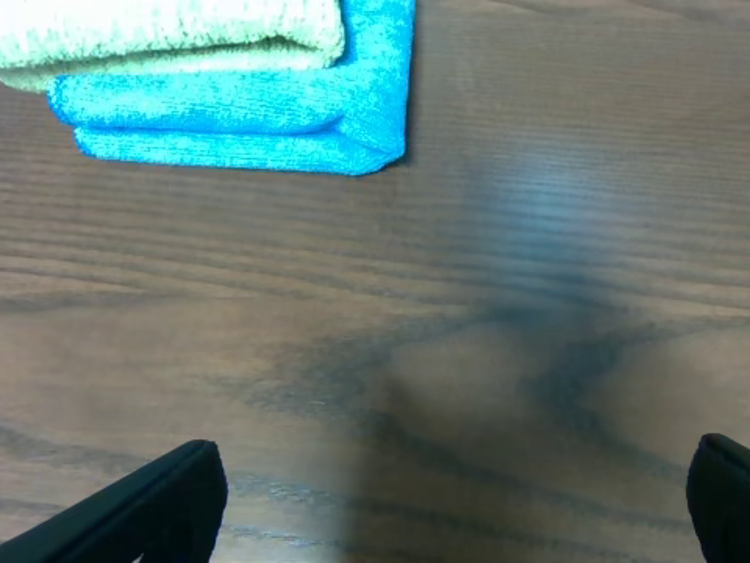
Query: On which side, left or right, of the fingers is the light green cloth at <28, 39>?
Result: Left.
Query: Along the gripper's forward direction, how far do the fingertips have left to the blue cloth at <289, 119>? [millimeters]
Result: Approximately 153 mm.
Query: how much to nudge the hand left or right for the blue cloth at <289, 119>
[millimeters]
Result: Left by 67 mm.
Query: Given the wrist camera frame, should the end effector be moved up or down to point directly at the light green cloth at <28, 39>?
Result: Up.
Query: The light green cloth at <28, 39>: how far in front of the fingers, along the direction the hand points? [millimeters]
Result: Approximately 144 mm.
Query: My camera shows the blue cloth at <289, 119>; should I move up or down in this frame to point straight at it?
Result: Up.
